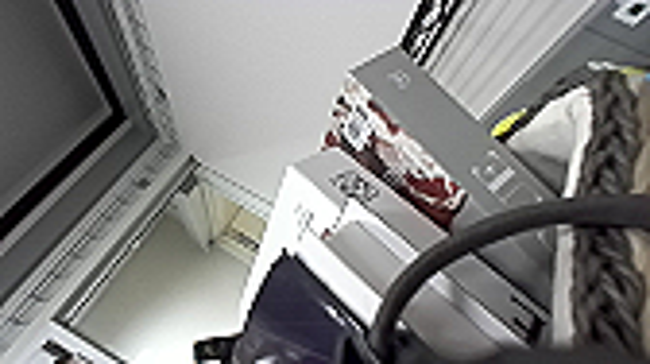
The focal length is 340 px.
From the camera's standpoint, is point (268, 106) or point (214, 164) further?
point (214, 164)

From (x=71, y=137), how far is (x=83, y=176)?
0.234 metres

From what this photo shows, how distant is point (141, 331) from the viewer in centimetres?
249.6

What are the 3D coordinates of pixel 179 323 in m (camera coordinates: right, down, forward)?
(-1.033, 1.052, 2.564)

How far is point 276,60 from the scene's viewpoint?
2.944 ft

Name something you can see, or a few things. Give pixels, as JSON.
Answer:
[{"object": "dark curved handle", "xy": [485, 242]}, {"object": "navy book", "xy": [292, 319]}]

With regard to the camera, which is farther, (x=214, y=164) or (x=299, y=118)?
(x=214, y=164)

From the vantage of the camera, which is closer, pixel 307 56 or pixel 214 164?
pixel 307 56

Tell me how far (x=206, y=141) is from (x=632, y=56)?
4.436 feet

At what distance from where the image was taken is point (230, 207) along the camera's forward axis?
2.559m

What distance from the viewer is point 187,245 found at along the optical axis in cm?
279.9

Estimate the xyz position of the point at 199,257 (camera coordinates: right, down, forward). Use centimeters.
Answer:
(-95.5, 59.4, 277.1)

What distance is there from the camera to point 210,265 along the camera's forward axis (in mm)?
2762

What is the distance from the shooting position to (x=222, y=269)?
275.7cm

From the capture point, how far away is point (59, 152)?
5.075 ft

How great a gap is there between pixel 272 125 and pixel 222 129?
0.933 feet

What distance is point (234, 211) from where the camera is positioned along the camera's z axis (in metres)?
2.664

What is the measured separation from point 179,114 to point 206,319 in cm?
182.9
